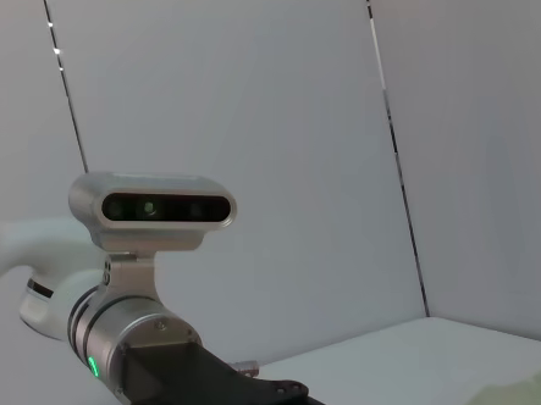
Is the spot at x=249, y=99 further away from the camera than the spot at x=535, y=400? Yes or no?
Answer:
yes
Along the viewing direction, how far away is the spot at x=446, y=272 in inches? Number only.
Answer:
37.7
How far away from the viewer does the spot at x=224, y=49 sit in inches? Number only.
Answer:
36.4
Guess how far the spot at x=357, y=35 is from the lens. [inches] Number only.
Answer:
38.4
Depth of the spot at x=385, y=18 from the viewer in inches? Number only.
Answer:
37.6
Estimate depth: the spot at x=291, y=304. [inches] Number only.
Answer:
37.8
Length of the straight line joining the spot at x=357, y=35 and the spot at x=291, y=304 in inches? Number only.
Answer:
14.2
